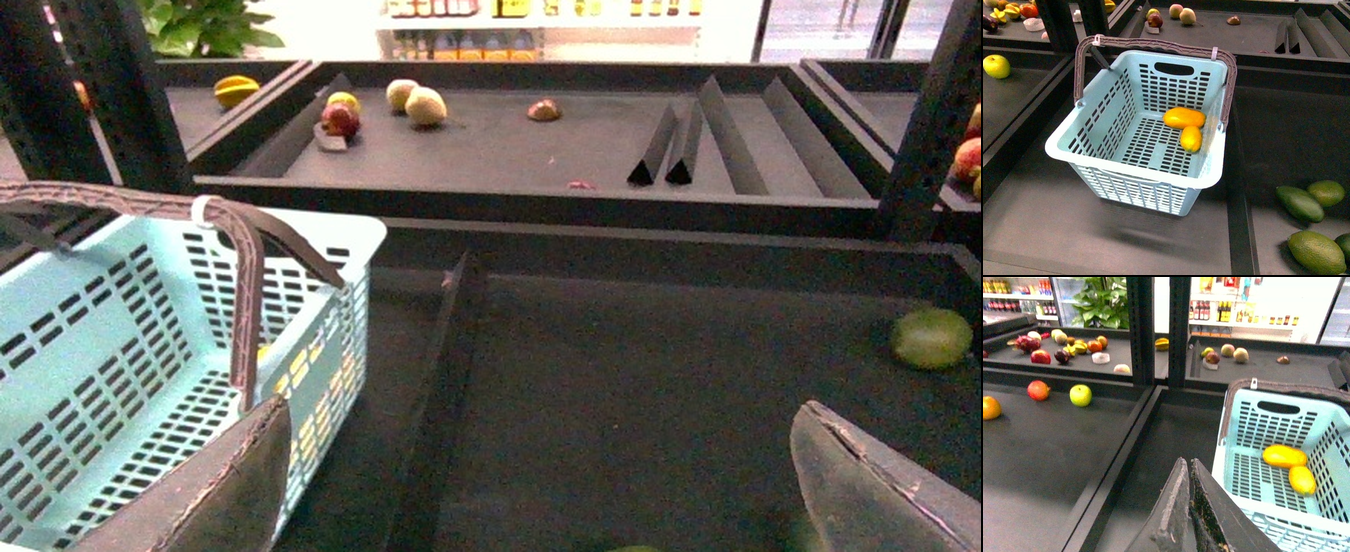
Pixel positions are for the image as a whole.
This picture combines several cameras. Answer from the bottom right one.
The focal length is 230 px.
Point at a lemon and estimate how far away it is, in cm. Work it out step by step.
Pixel: (1301, 479)
Endpoints: (1302, 465), (1302, 494)
Apparent size = 494 − 465 = 29 px
Real size ≈ 7.4 cm
Distance from the camera = focal length × real size ÷ apparent size = 230 × 7.4 ÷ 29 = 58.7 cm
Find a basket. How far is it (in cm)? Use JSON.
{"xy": [1242, 448], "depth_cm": 69.8}
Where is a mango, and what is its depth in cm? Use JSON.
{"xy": [1285, 455], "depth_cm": 62.1}
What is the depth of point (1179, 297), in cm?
76.6
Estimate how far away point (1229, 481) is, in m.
0.602
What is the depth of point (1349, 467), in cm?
47.2
